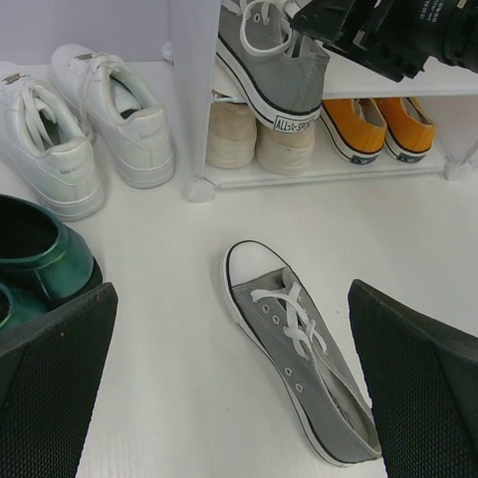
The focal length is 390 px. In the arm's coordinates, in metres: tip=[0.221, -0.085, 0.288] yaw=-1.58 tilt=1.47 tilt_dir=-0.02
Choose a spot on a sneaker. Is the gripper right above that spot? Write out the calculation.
Sneaker: pixel (27, 124)
Going straight down, the gripper lands at: (194, 416)
Gap right in the image ≈ -0.208 m
Gap up in the image ≈ 0.279 m
Image right, in the arm's axes = (cos(yaw), sin(yaw)) = (cos(-1.58), sin(-1.58)) = (-0.009, -1.000)
Image up, in the arm's axes = (-sin(yaw), cos(yaw)) = (1.000, -0.009)
Move = gap right × image right + gap up × image up = -0.208 × (-0.009, -1.000) + 0.279 × (1.000, -0.009) = (0.281, 0.205) m
Goal = tip + move = (0.221, -0.085) + (0.281, 0.205) = (0.502, 0.120) m
Distance to move = √(0.281² + 0.205²) = 0.348 m
Lined up (within 0.02 m)? 0.348 ≥ 0.02, so no
